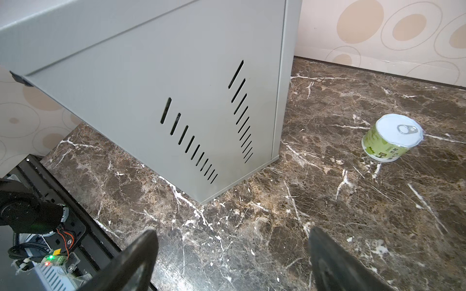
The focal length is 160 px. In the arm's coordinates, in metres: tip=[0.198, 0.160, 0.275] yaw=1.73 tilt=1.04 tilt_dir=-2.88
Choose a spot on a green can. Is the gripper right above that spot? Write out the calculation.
Green can: at (395, 134)
Spot straight below the gripper: (255, 249)
Gap right in the image: about 0.293 m
Gap up in the image: about 0.174 m
Image right, in the arm's axes = (cos(yaw), sin(yaw)) = (cos(1.73), sin(1.73)) = (-0.159, 0.987)
Image up, in the arm's axes = (-sin(yaw), cos(yaw)) = (-0.987, -0.159)
Move = gap right * image right + gap up * image up = 0.293 * (-0.159, 0.987) + 0.174 * (-0.987, -0.159) = (-0.218, 0.262) m
Goal = tip + move = (0.198, 0.160) + (-0.218, 0.262) = (-0.020, 0.422) m
Length of the move = sqrt((-0.218)^2 + 0.262^2) = 0.341 m
Lined up (within 0.02 m)? 0.341 >= 0.02, so no
